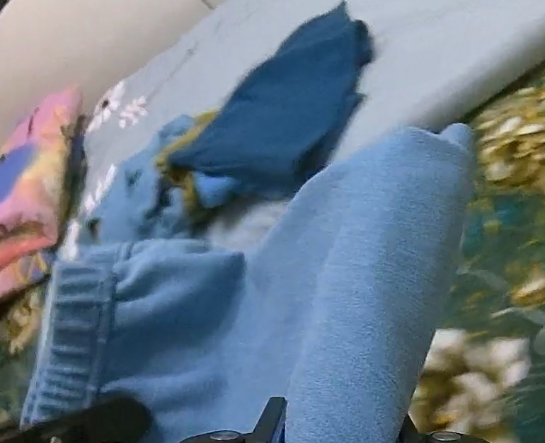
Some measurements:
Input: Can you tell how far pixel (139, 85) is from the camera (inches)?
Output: About 61.4 in
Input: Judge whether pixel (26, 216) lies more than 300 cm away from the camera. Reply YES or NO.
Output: NO
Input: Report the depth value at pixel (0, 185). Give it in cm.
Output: About 142.9 cm
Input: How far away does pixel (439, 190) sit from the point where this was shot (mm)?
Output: About 138 mm
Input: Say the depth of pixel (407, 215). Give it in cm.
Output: About 13.4 cm
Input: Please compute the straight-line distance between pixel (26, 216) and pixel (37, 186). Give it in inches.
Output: About 3.8 in
